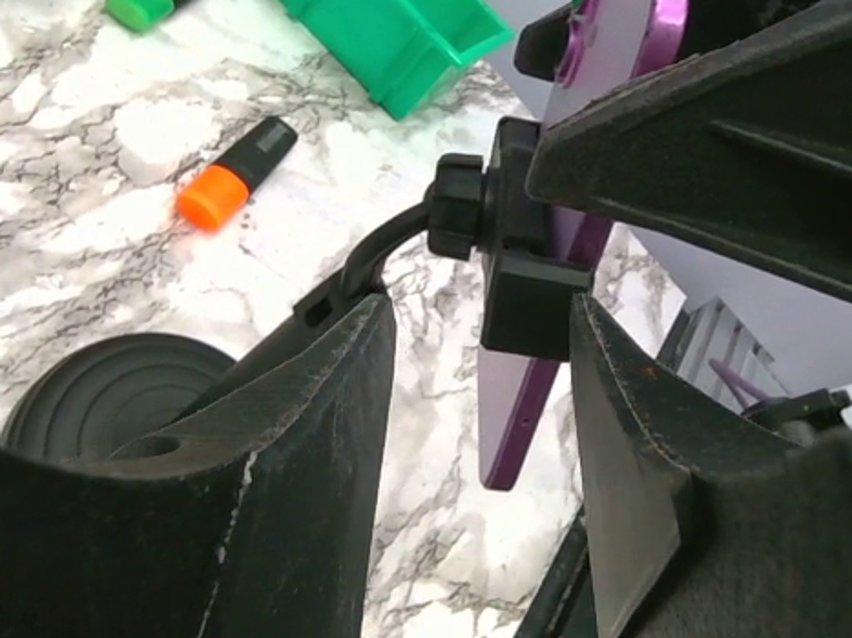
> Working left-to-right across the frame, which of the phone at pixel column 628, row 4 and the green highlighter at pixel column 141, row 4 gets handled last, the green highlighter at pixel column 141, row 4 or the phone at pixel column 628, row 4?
the phone
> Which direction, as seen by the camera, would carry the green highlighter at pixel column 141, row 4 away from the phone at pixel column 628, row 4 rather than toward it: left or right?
left
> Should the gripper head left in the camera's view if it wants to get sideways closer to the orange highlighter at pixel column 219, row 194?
yes
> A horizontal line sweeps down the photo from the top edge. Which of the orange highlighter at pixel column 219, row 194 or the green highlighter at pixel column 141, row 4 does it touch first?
the green highlighter
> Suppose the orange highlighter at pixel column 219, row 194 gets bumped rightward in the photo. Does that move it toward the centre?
yes
